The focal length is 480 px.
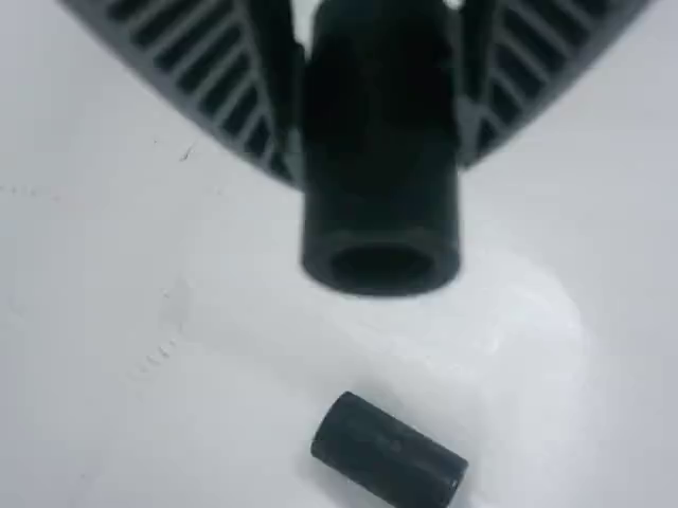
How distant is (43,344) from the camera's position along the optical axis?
0.892 ft

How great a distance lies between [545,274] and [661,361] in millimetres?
77

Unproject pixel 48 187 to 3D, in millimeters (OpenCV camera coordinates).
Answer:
(-151, -31, 257)

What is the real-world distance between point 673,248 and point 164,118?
0.885 ft

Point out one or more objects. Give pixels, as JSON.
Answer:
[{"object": "loose sleeve", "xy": [389, 450]}, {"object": "black sleeve", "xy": [381, 201]}]

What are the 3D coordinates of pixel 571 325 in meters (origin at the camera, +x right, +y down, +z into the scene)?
(0.127, 0.042, 0.257)

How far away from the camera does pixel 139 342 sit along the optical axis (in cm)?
27.1

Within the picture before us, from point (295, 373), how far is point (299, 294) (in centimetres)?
4.5

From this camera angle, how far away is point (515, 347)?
26.1 centimetres

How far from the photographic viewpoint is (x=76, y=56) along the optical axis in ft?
0.803

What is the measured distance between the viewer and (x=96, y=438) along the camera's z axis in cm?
28.0

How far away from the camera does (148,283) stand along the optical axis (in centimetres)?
26.5

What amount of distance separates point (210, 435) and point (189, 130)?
17.1 cm

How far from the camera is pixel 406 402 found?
0.885 feet

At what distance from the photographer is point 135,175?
0.255 meters
